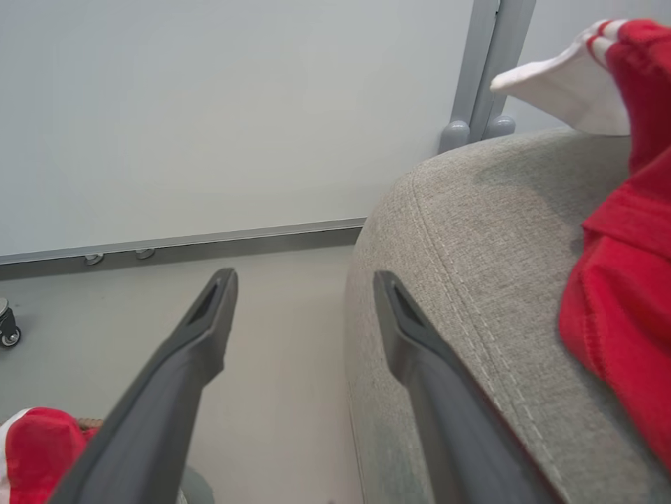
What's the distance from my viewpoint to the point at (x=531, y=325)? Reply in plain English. Its depth is about 14.7 centimetres.
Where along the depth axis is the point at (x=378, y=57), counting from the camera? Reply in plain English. Around 43.5 centimetres.
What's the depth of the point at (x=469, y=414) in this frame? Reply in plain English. I'd say 6.7 centimetres.
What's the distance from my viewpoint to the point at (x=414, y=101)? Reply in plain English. About 48.2 centimetres.
